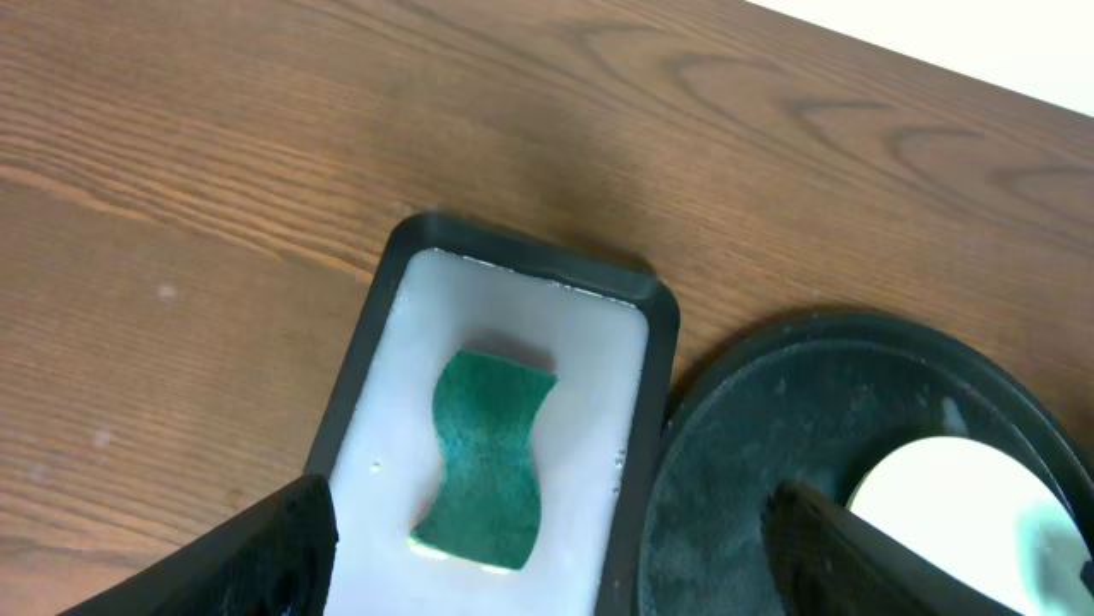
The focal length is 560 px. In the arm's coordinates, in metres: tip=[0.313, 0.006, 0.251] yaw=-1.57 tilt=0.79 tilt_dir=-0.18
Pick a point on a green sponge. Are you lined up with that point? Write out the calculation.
Green sponge: pixel (481, 524)
Where the gripper would land if lowered vertically: (475, 496)
Gap right in the picture ≈ 0.004 m
Gap up in the picture ≈ -0.014 m
Picture right, in the arm's axes = (cos(yaw), sin(yaw)) = (cos(-1.57), sin(-1.57)) = (0.001, -1.000)
Picture up, in the arm's axes = (-sin(yaw), cos(yaw)) = (1.000, 0.001)
Move = gap right × picture right + gap up × picture up = 0.004 × (0.001, -1.000) + (-0.014) × (1.000, 0.001) = (-0.014, -0.004) m
Goal = tip + move = (0.313, 0.006) + (-0.014, -0.004) = (0.299, 0.002) m
Distance to move = √((-0.014)² + (-0.004)²) = 0.015 m
Lined up (within 0.02 m)? 0.015 < 0.02, so yes
